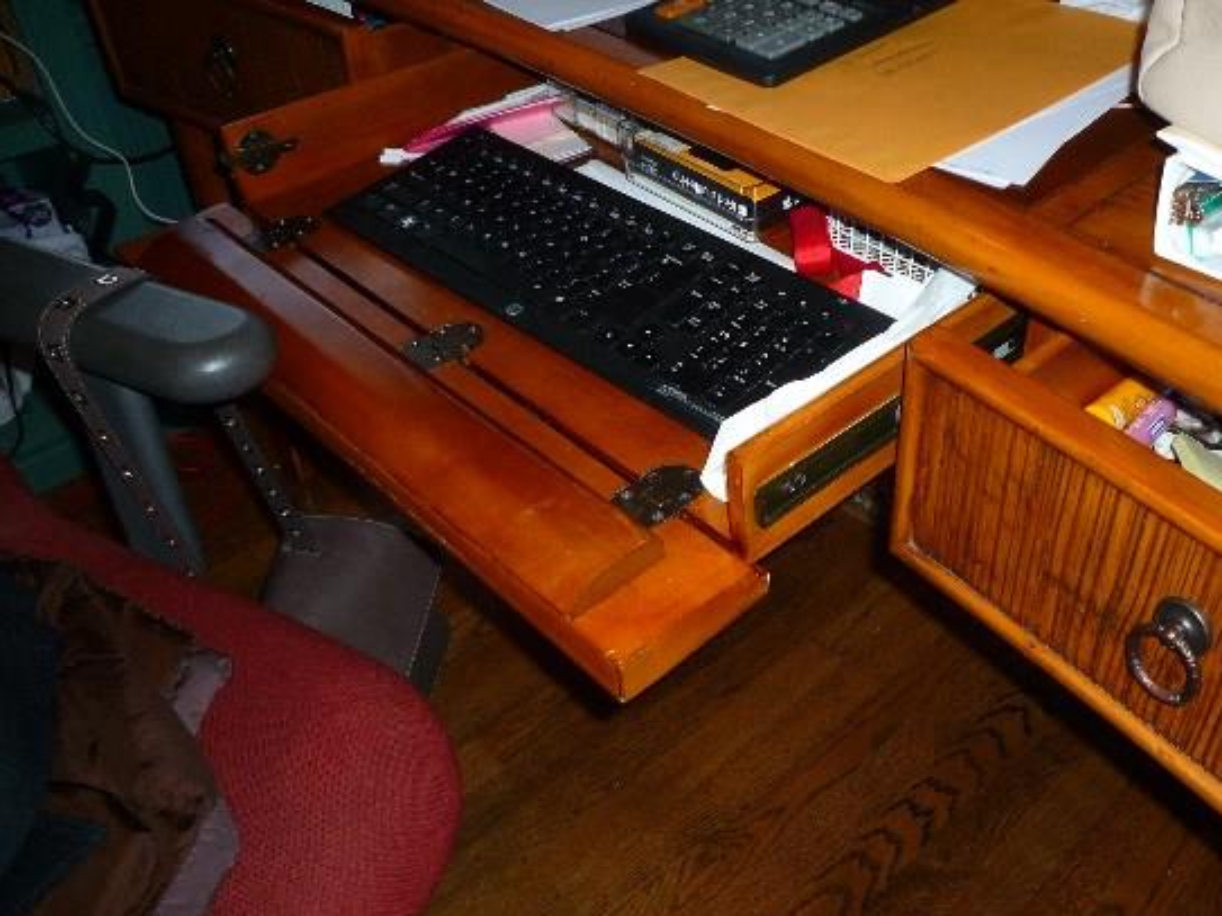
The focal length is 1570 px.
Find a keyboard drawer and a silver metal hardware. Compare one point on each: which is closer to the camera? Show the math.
Keyboard drawer: pixel (473, 460), depth ≈ 107.0 cm
Silver metal hardware: pixel (1175, 640), depth ≈ 93.3 cm
Compare the depths: 93.3 < 107.0
Closer: silver metal hardware
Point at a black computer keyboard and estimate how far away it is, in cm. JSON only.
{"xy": [606, 280], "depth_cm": 121.8}
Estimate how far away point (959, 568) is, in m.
1.091
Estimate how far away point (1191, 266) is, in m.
0.968
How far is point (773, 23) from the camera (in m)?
1.205
